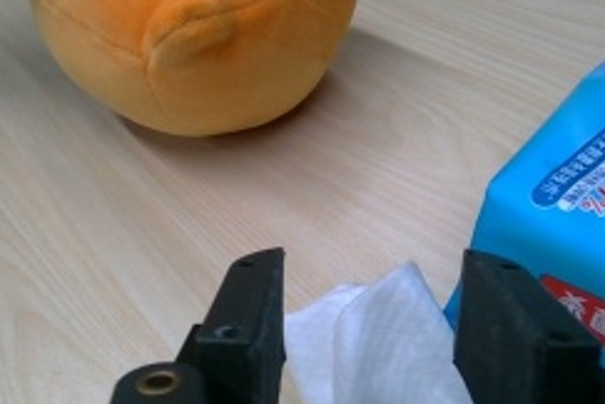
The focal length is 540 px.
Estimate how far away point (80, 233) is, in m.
0.236
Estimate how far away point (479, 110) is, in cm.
23.8
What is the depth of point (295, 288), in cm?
19.6
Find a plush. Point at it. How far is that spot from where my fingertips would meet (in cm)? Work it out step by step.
Where the fingertips would meet: pixel (360, 293), depth ≈ 11.2 cm
Plush: pixel (195, 36), depth ≈ 18.3 cm
Ahead = object depth − fingertip depth = 18.3 − 11.2 = 7.1 cm
Right of the fingertips ≈ -5.0 cm
Down from the fingertips ≈ -8.2 cm
Straight-line distance = √(ahead² + right² + down²) = √(7.1² + (-5.0)² + (-8.2)²) = 11.9 cm
